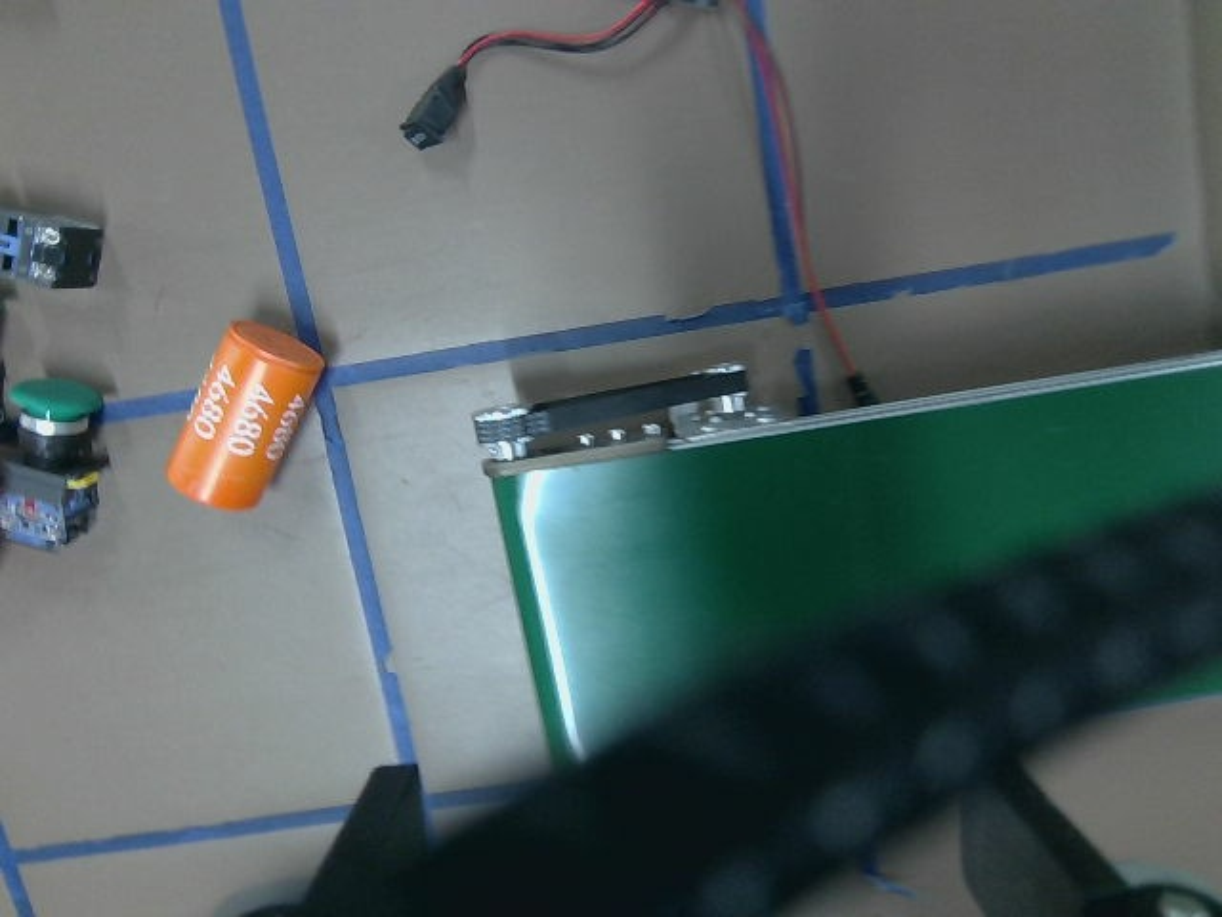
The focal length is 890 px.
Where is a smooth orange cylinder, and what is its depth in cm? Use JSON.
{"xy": [252, 400], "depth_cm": 40.8}
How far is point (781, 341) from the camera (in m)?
0.438
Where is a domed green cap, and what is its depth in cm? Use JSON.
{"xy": [48, 400], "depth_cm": 42.4}
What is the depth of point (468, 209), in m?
0.429
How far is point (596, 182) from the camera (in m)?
0.425
